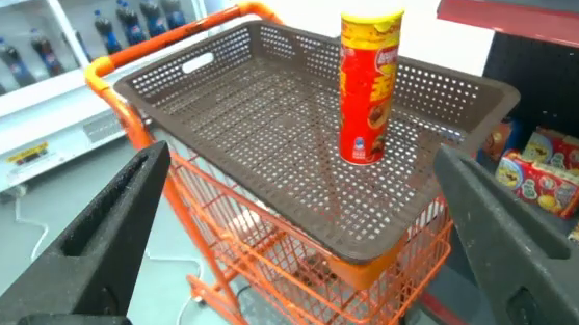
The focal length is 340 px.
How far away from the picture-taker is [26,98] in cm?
138.7

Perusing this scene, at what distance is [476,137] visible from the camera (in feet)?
1.28

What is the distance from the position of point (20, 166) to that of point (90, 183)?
29.6 cm

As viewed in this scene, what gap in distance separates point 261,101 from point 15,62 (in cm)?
134.9

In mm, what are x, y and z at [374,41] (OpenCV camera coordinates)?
(90, -129, 373)

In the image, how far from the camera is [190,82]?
684 millimetres

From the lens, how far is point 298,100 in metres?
0.63

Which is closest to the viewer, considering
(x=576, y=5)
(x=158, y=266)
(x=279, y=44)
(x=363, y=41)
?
(x=363, y=41)

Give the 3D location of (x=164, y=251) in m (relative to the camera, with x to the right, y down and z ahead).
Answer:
(-0.468, 0.337, 1.272)

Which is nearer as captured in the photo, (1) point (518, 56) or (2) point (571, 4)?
(2) point (571, 4)

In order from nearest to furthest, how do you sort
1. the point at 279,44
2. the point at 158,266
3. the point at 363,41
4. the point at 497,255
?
1. the point at 497,255
2. the point at 363,41
3. the point at 279,44
4. the point at 158,266

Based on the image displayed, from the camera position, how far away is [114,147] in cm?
166.9

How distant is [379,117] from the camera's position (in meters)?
0.44

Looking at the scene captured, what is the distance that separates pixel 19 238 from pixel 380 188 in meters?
1.56

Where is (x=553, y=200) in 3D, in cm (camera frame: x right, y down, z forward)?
(53.7, 7.9, 71.8)

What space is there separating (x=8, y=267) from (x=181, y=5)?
135.1 centimetres

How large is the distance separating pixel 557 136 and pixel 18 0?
1.81m

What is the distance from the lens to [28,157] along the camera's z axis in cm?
146.1

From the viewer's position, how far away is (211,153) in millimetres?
427

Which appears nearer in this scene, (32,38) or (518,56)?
(518,56)

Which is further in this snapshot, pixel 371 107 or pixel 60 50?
pixel 60 50

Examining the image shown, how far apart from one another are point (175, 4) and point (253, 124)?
133.9 centimetres

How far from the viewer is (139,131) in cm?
54.1
